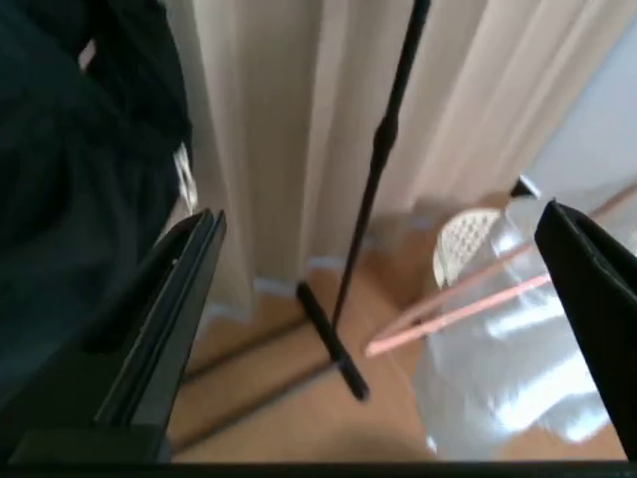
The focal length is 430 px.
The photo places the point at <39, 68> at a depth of 29.0cm.
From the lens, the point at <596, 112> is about 128.4cm away.
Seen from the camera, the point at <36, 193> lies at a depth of 30.7cm.
